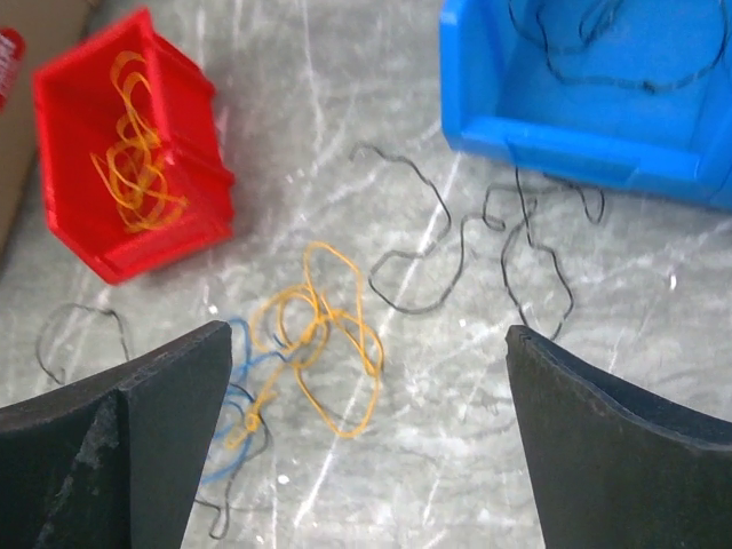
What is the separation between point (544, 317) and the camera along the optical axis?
1.026ft

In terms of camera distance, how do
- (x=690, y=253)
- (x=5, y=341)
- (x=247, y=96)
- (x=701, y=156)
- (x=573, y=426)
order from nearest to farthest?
(x=573, y=426)
(x=701, y=156)
(x=690, y=253)
(x=247, y=96)
(x=5, y=341)

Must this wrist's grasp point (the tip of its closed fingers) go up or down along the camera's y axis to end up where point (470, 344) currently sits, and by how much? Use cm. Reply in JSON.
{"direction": "down", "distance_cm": 2.9}

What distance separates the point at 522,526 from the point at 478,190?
0.217 metres

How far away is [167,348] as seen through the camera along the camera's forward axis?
0.395ft

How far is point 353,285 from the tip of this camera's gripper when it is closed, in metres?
0.215

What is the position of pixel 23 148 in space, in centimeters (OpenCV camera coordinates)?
(-33.1, -12.2, 48.8)

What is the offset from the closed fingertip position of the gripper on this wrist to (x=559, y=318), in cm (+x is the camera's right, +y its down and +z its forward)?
(12.3, 1.0, 16.0)

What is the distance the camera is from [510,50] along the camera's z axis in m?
0.332

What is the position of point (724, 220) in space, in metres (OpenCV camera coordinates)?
(0.213, -0.032, 0.284)

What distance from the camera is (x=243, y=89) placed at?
43.2cm

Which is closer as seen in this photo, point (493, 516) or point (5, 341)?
point (493, 516)

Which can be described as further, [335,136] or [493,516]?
[335,136]

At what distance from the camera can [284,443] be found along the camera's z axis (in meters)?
0.364

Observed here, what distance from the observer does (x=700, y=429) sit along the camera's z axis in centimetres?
6.8

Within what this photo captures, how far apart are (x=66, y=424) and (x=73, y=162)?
1.304 ft

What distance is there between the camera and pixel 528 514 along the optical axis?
0.298m

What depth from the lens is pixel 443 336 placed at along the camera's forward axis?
334 millimetres

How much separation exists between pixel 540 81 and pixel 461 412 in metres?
0.229

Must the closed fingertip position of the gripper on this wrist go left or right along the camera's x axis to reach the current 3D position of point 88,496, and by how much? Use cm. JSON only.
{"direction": "left", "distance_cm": 4.4}

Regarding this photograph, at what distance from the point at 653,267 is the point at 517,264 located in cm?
8.1

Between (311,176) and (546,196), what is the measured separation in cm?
17.8

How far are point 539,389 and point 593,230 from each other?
0.229 meters

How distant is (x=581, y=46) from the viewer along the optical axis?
0.326 meters

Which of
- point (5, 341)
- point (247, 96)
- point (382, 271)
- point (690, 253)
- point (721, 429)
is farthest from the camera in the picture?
point (5, 341)

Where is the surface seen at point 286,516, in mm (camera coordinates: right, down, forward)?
(-56, 172, 354)

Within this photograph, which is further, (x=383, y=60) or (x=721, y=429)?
(x=383, y=60)
